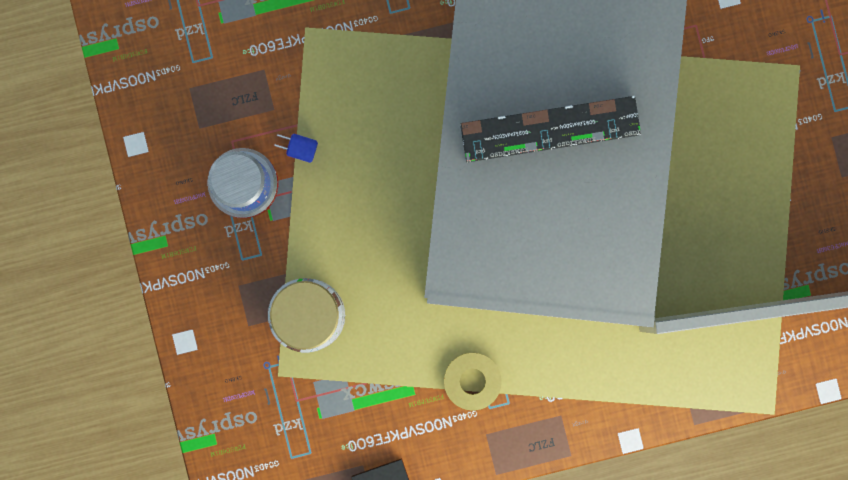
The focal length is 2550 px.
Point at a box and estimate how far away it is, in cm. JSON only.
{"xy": [550, 129], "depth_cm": 286.1}
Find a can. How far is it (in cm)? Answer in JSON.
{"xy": [239, 181], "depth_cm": 298.2}
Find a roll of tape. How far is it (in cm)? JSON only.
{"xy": [489, 386], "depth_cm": 311.2}
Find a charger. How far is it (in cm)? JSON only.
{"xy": [300, 147], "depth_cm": 311.4}
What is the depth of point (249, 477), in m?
3.130
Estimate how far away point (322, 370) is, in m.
3.131
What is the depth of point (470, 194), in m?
2.897
